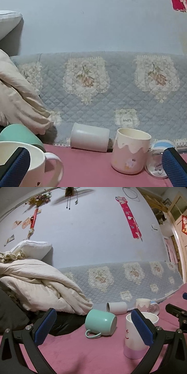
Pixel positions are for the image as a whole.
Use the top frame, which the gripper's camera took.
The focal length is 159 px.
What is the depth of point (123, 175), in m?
0.327
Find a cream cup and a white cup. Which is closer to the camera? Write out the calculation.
Cream cup: pixel (131, 151), depth ≈ 32.0 cm
White cup: pixel (90, 137), depth ≈ 44.6 cm
Depths: 32.0 < 44.6
Closer: cream cup
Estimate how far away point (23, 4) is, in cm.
74.8
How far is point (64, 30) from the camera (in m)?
0.732
